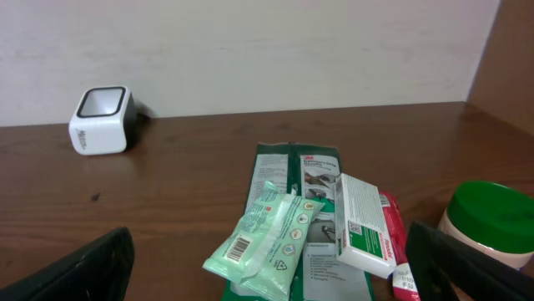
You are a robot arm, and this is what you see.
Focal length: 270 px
What is the depth gap between the gripper fingertips and the green-lidded jar seen at (488,216), along the approach direction only?
=> Around 111 millimetres
Compute the depth of the light green wipes pack seen at (254,259) in camera coordinates.
=> Around 251 millimetres
Looking at the gripper, is the green-lidded jar seen at (488,216) off to its left or its right?
=> Right
Is moving up or moving down in the wrist cam view what aims the gripper at the light green wipes pack seen at (254,259)?
=> Down
lateral offset of the light green wipes pack seen at (254,259) from the gripper fingers?
=> Left: 10 millimetres
